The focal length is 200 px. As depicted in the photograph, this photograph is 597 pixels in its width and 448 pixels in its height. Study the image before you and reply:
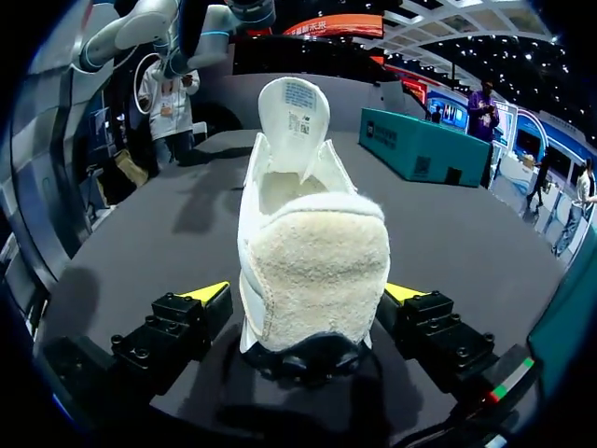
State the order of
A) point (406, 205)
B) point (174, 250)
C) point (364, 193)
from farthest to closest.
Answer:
1. point (364, 193)
2. point (406, 205)
3. point (174, 250)

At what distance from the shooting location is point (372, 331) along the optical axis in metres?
0.13

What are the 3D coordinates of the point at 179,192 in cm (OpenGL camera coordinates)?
(-22.7, 4.3, -32.1)

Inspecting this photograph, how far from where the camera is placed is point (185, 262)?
184 millimetres

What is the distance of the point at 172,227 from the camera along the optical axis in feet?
0.77

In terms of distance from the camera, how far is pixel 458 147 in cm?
34.7

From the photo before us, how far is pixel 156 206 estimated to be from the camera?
0.28 metres

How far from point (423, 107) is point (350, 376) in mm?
3301

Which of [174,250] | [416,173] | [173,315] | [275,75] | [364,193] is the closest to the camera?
[173,315]

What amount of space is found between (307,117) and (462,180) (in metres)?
0.50

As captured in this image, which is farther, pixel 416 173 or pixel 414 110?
pixel 414 110

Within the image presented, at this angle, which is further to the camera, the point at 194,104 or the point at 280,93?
the point at 194,104

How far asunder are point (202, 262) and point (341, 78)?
2.68 metres

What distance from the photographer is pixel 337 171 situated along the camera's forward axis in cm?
13.7

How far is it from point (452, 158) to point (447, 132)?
0.07 metres

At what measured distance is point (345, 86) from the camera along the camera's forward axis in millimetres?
2120

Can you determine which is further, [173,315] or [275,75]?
[275,75]

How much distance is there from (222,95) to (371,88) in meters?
1.97

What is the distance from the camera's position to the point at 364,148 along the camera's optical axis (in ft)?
2.03

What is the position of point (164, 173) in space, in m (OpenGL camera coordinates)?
(-0.350, 0.110, -0.415)

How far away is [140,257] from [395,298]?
263 millimetres

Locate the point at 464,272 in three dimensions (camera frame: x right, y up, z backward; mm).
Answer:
(199, -69, -172)

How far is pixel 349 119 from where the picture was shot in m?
2.37
